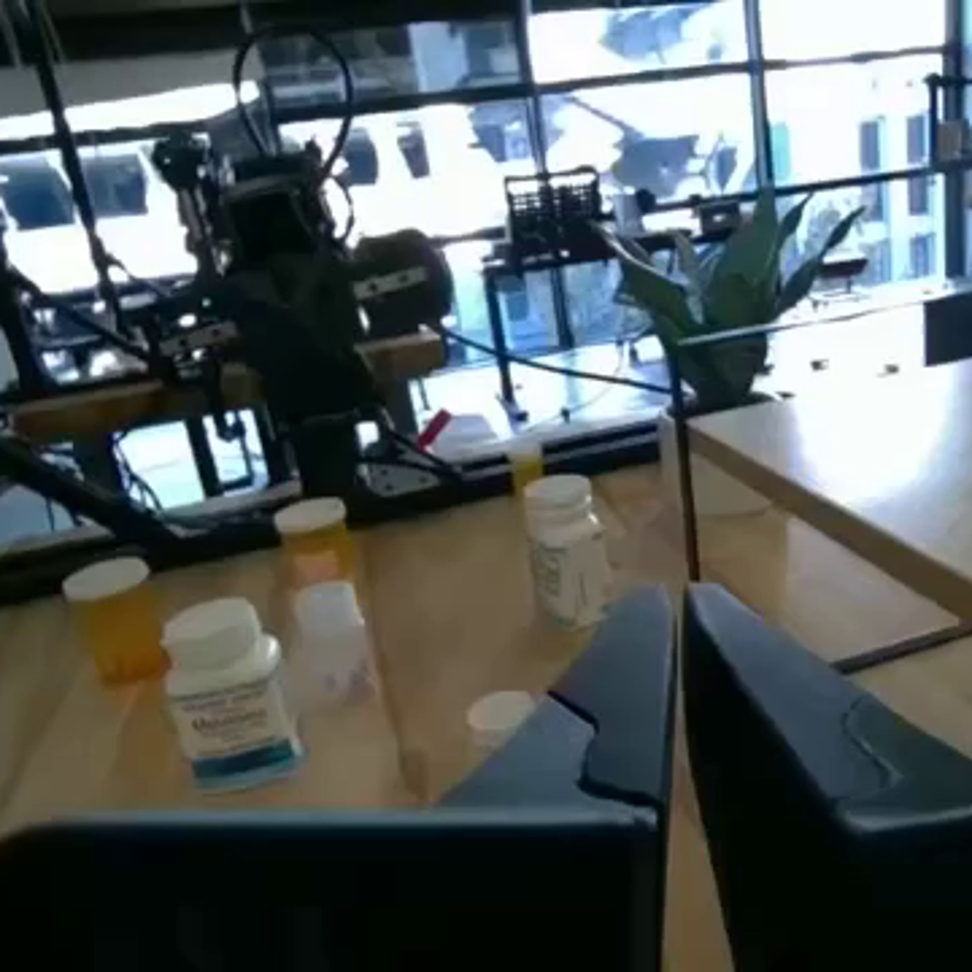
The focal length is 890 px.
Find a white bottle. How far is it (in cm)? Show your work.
Position in the image: (230, 716)
Edge pixels: (208, 602), (248, 786)
Size in the image = √((248 − 208)² + (786 − 602)²) = 188 px
Actual size ≈ 8.8 cm
Depth = focal length × actual size ÷ size in the image = 890 × 8.8 ÷ 188 = 41.7 cm
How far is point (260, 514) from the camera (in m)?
0.732
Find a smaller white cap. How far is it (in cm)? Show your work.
Position in the image: (214, 633)
Edge pixels: (167, 650), (257, 620)
Size in the image = √((257 − 167)² + (650 − 620)²) = 95 px
Actual size ≈ 4.0 cm
Depth = focal length × actual size ÷ size in the image = 890 × 4.0 ÷ 95 = 37.5 cm
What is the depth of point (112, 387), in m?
1.571
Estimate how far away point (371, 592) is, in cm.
61.2
